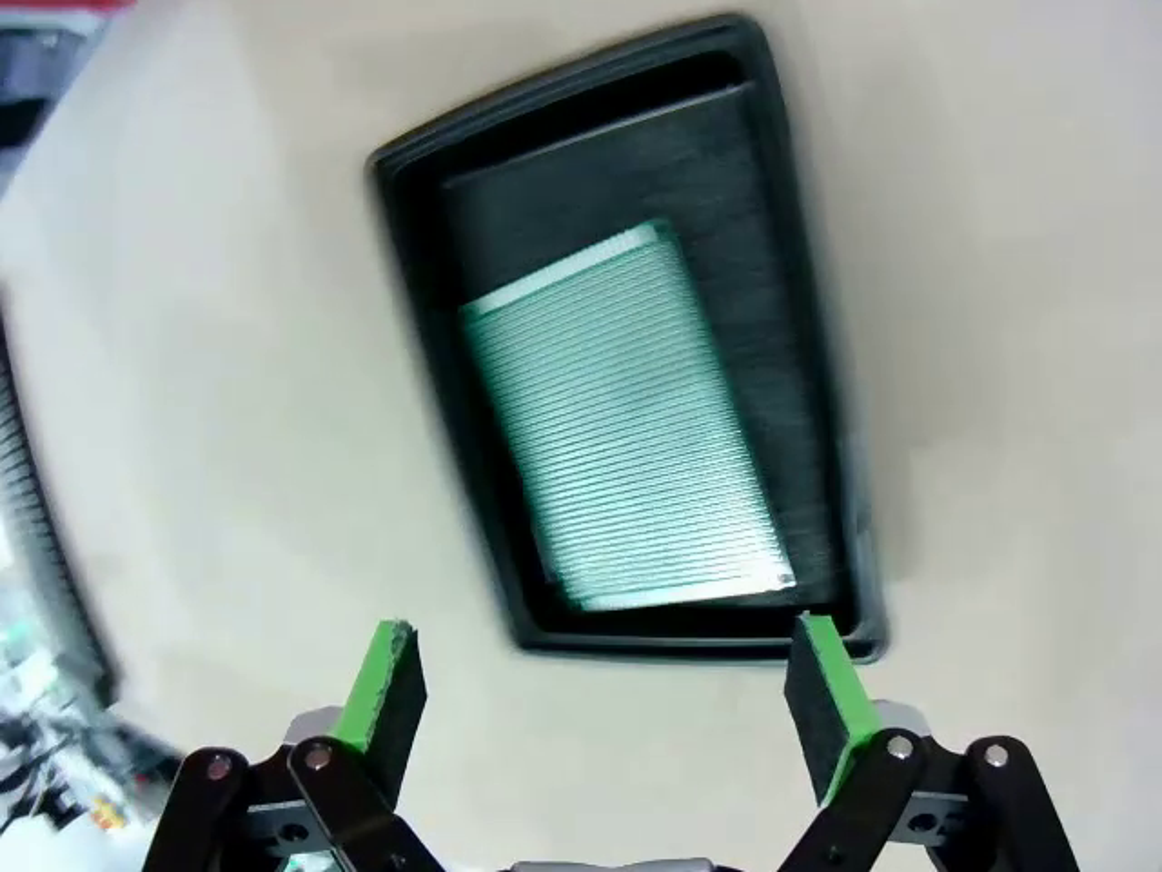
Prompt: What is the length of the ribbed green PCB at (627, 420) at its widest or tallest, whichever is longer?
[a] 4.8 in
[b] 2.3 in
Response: [a]

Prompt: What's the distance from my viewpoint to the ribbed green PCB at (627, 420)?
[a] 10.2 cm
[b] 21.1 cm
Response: [b]

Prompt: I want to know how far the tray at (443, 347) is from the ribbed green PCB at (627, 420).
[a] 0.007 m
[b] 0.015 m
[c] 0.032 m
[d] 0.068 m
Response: [d]

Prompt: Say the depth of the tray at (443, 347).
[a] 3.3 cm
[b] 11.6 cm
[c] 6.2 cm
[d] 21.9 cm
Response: [d]

